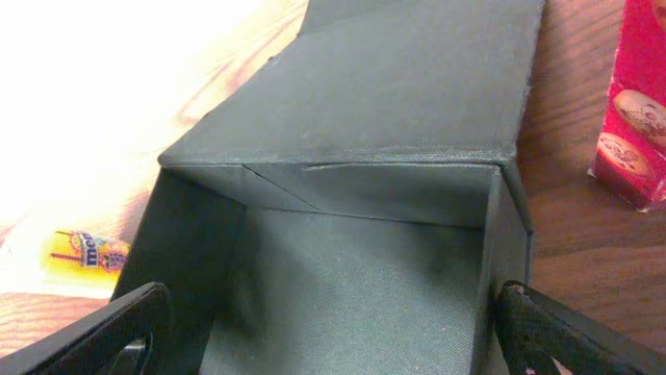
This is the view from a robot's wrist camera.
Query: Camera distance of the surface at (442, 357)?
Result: Somewhere near 156 millimeters.
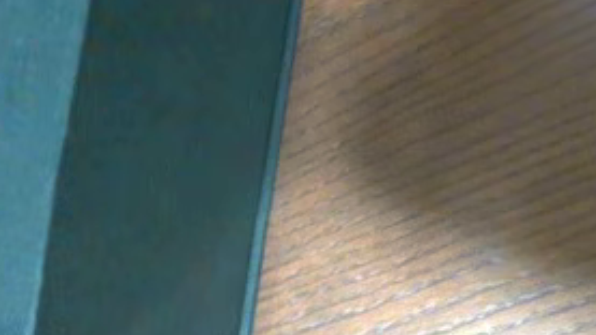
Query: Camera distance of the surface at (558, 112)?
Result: Somewhere near 168 millimeters.
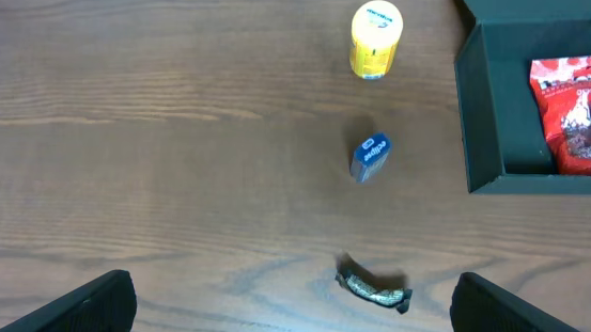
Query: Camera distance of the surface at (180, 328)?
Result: Somewhere near 401 millimeters.
